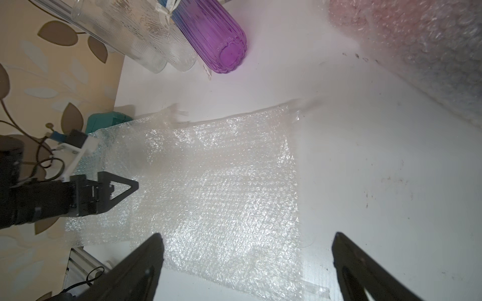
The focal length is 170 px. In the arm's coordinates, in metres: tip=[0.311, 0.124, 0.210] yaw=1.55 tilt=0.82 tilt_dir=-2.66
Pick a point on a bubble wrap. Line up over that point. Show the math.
Bubble wrap: at (213, 171)
Going straight down, the gripper lands at: (300, 211)
Error right in the image ≈ -0.170 m
Error up in the image ≈ 0.063 m
Image right, in the arm's axes = (cos(yaw), sin(yaw)) = (cos(1.55), sin(1.55)) = (0.021, 1.000)
Image up, in the arm's axes = (-sin(yaw), cos(yaw)) = (-1.000, 0.021)
Move = error right × image right + error up × image up = -0.170 × (0.021, 1.000) + 0.063 × (-1.000, 0.021) = (-0.067, -0.169) m
New position = tip + move = (0.311, 0.124) + (-0.067, -0.169) = (0.244, -0.045) m
Length of the move = √((-0.067)² + (-0.169)²) = 0.182 m
Lined up already (within 0.02 m)? 0.182 ≥ 0.02, so no
